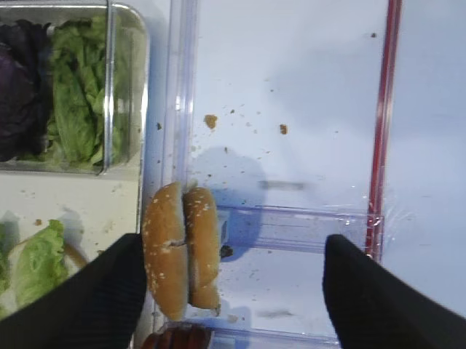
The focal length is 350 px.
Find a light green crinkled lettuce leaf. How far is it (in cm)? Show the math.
Location: (41, 270)
Endpoints: (17, 265), (62, 261)
Size in the image = sqrt((62 - 17)**2 + (265 - 261)**2) = 45 px
Actual size ~ 3.7 cm
Depth = focal length * actual size / size in the image = 350 * 3.7 / 45 = 28.8 cm
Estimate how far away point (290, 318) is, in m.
0.308
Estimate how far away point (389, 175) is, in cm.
29.2
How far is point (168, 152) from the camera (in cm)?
31.2
